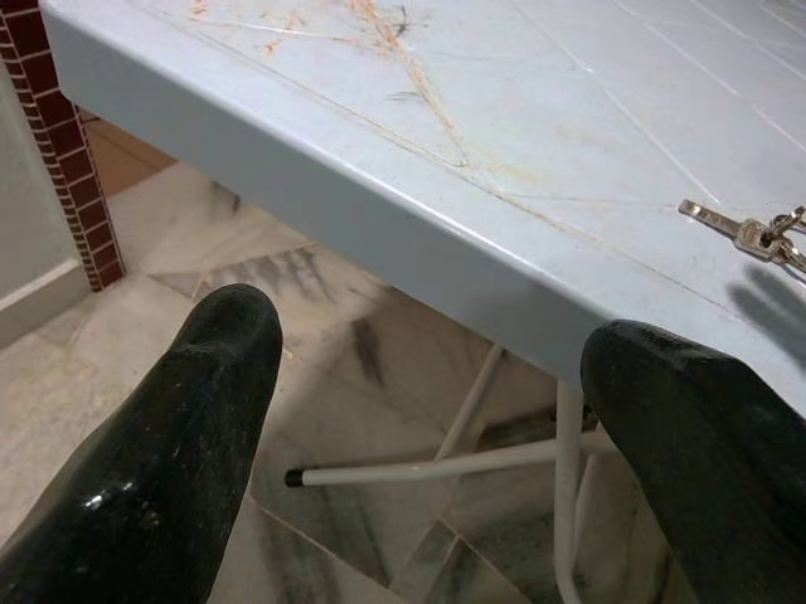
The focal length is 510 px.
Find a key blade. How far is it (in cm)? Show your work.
Position in the image: (712, 219)
Endpoints: (680, 205), (738, 231)
Span in the image = √((738 - 680)² + (231 - 205)²) = 64 px
Actual span ≈ 2.6 cm
Depth = focal length · actual span / span in the image = 510 · 2.6 / 64 = 20.7 cm
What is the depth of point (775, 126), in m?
0.318
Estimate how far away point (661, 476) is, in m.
0.078
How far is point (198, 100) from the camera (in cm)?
20.6
